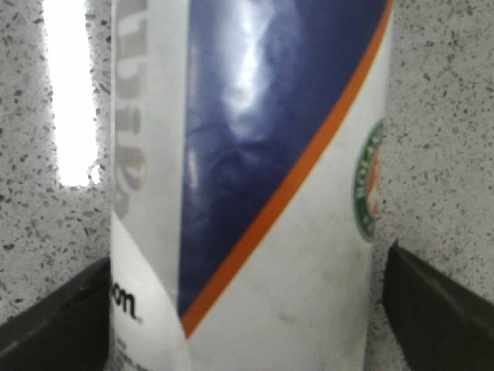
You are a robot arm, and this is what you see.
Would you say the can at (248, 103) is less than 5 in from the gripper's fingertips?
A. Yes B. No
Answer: A
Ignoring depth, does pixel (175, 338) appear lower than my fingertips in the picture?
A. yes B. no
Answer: A
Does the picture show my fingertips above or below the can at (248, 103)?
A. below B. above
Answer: A
